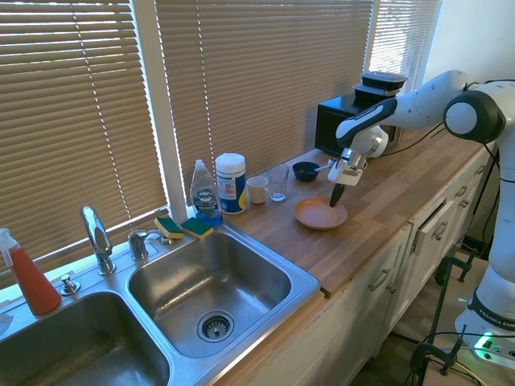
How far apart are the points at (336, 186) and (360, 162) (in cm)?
12.5
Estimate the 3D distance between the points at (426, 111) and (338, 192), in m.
0.455
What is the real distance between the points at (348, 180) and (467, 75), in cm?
53.0
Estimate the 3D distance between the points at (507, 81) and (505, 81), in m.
0.004
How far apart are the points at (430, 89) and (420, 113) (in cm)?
6.4
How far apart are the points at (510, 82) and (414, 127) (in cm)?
22.9
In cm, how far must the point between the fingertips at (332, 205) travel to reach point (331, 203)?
1.4
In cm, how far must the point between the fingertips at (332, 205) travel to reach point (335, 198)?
3.5
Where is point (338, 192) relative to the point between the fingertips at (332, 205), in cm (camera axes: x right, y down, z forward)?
1.3, -4.9, -3.3
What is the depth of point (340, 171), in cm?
113.6
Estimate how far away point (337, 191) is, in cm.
120.9
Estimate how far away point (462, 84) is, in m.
0.750
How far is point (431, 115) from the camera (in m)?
0.822
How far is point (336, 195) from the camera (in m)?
1.213
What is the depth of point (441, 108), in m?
0.794
